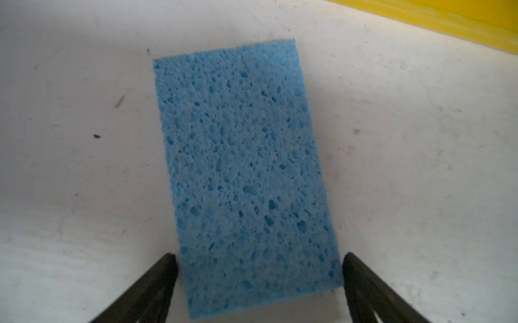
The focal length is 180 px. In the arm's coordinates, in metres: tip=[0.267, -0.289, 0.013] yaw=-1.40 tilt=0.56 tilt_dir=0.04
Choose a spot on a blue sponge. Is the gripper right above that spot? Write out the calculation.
Blue sponge: pixel (259, 250)
Where the gripper would land: (258, 260)
Offset right in the image ≈ 0.000 m
Offset up in the image ≈ 0.007 m
Image right, in the arm's axes = (cos(yaw), sin(yaw)) = (cos(-1.40), sin(-1.40)) = (0.170, -0.985)
Image up, in the arm's axes = (-sin(yaw), cos(yaw)) = (0.985, 0.170)
Move = offset right × image right + offset up × image up = 0.000 × (0.170, -0.985) + 0.007 × (0.985, 0.170) = (0.007, 0.001) m
Target = tip + move = (0.267, -0.289) + (0.007, 0.001) = (0.274, -0.288) m
Distance to move = √(0.007² + 0.001²) = 0.007 m
Lined up (within 0.02 m)? 0.007 < 0.02, so yes
